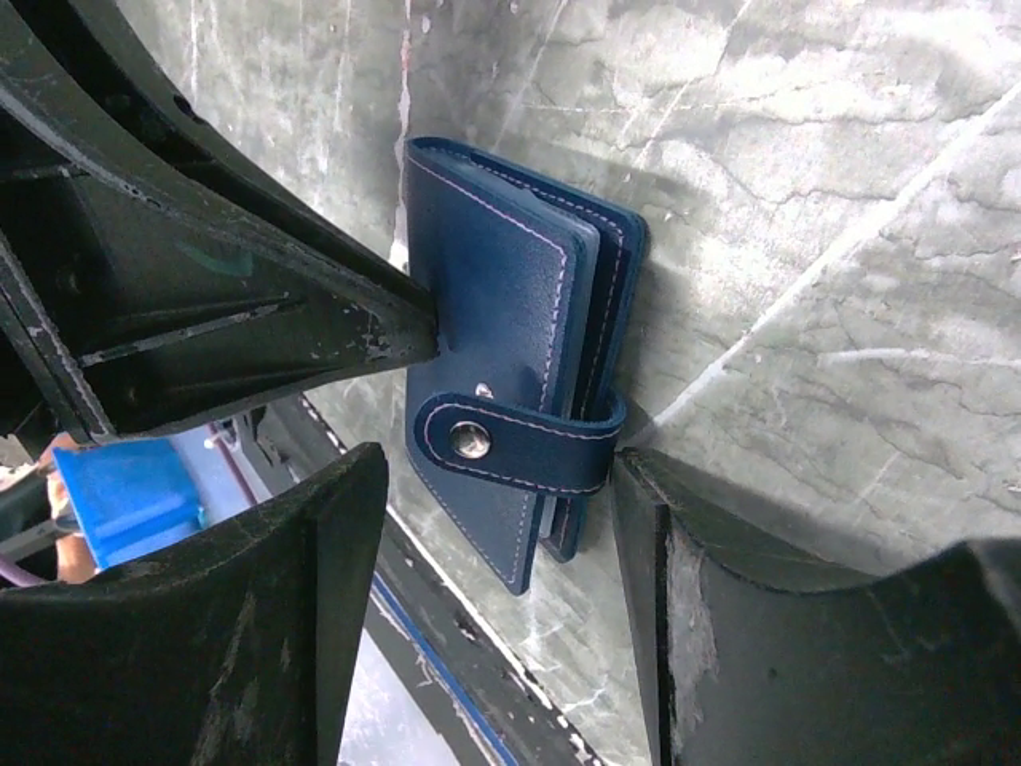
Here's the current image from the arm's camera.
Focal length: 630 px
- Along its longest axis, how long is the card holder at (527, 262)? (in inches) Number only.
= 4
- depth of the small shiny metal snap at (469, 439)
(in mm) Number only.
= 135
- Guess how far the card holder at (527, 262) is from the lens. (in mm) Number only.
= 130
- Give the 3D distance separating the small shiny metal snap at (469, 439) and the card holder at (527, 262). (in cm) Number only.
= 4
